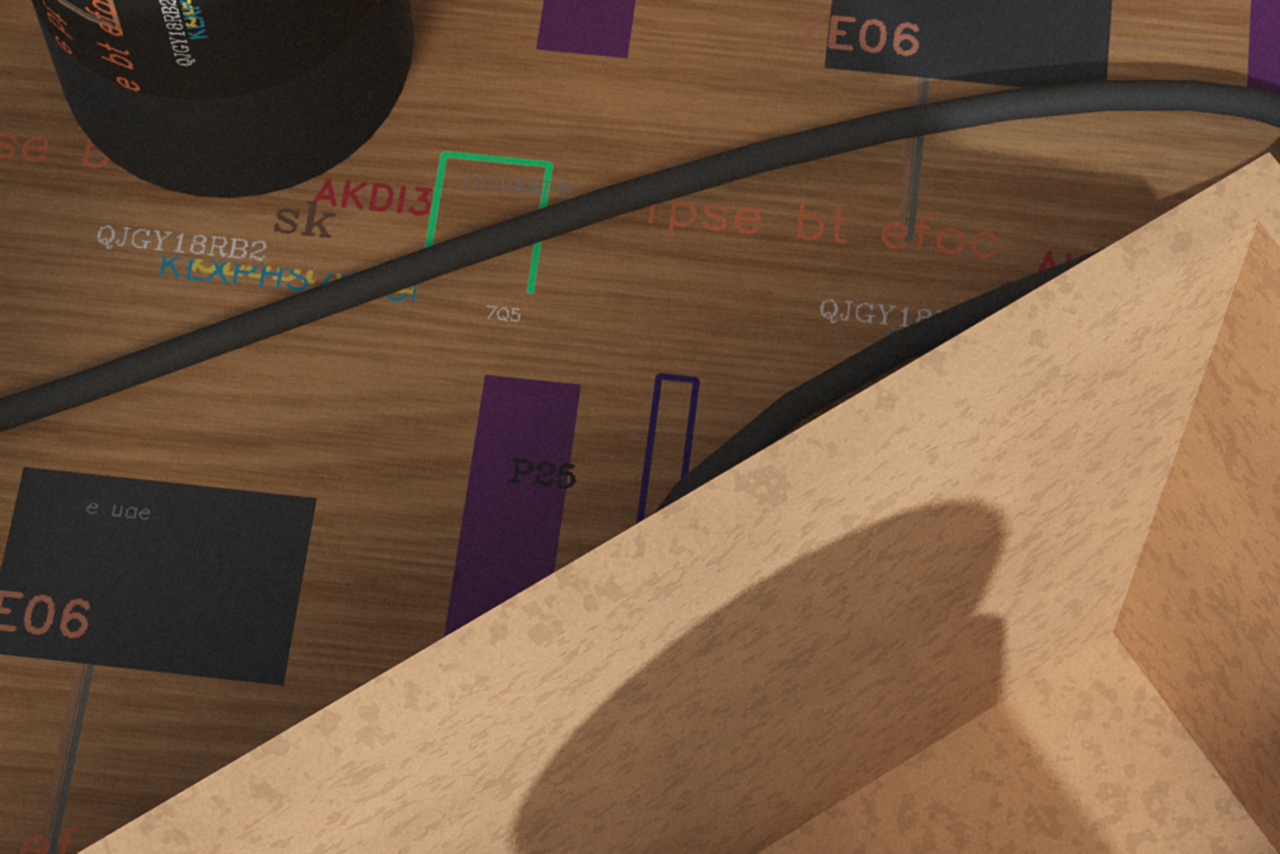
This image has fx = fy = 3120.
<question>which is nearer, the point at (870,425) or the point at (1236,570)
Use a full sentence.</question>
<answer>Comparing the point at (870,425) and the point at (1236,570), the smaller distance from the camera belongs to the point at (870,425).</answer>
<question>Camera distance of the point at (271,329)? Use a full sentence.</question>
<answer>The estimated depth of the point at (271,329) from the camera is 63.1 cm.</answer>
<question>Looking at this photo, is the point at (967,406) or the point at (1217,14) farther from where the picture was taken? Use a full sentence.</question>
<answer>Ranking the point at (967,406) and the point at (1217,14) by depth, the farther comes out as the point at (1217,14).</answer>
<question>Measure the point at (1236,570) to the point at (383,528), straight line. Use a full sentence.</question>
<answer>The Euclidean distance from the point at (1236,570) to the point at (383,528) measures 17.6 cm.</answer>
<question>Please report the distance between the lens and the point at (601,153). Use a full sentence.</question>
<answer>Relative to the camera, the point at (601,153) sits at a depth of 65.3 cm.</answer>
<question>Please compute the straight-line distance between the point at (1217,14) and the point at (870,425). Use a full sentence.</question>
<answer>Measured point to point, the point at (1217,14) and the point at (870,425) are 25.9 cm apart.</answer>
